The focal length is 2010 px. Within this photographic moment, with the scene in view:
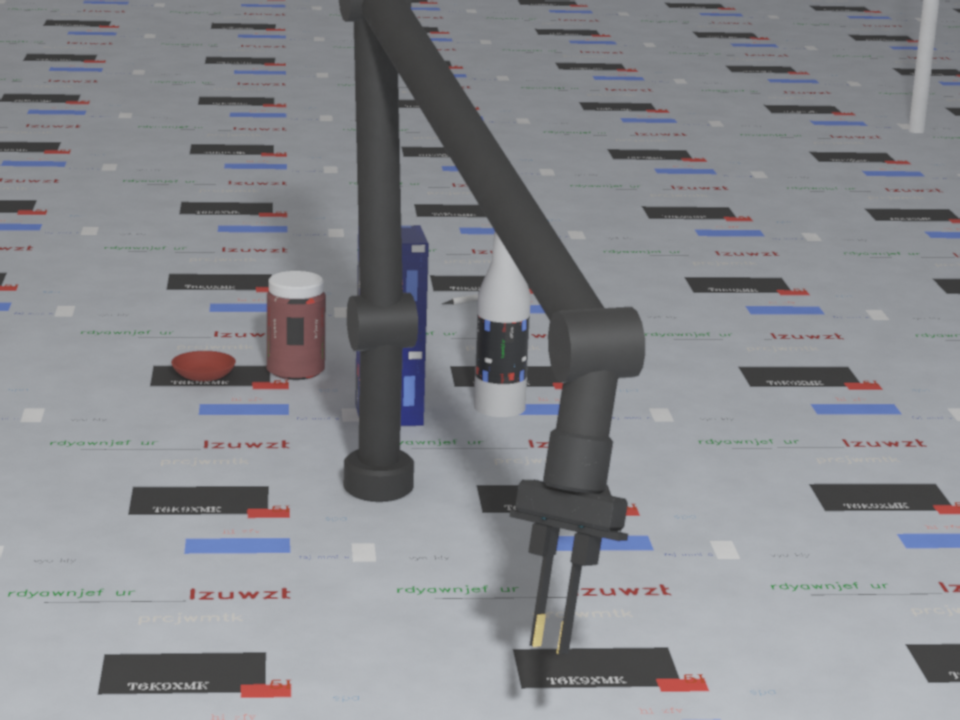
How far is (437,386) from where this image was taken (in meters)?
2.386

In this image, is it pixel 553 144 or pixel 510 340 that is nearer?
pixel 510 340

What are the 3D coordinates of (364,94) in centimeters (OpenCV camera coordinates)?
(-11.4, -26.1, 197.4)

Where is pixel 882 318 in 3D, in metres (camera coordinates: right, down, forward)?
(0.538, -0.055, 2.683)

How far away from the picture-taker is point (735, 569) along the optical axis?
6.405ft

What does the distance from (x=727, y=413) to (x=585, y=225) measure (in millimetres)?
765

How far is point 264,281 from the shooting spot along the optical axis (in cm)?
273.5

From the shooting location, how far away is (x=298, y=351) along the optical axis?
2369mm

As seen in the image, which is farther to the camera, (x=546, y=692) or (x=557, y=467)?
(x=546, y=692)

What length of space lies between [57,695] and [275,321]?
76.6 cm

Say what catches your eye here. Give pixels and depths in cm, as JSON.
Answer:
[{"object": "bottle", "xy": [502, 338], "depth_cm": 226.9}, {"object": "jar", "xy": [295, 325], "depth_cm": 235.8}]

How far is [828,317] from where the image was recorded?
2.679 meters

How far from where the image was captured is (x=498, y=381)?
2.287 metres

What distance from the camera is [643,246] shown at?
2953 millimetres

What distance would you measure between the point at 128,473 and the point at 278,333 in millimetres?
322

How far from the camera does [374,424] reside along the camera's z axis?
80.79 inches

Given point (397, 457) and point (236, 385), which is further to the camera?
point (236, 385)

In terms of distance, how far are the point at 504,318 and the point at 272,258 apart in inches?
26.09
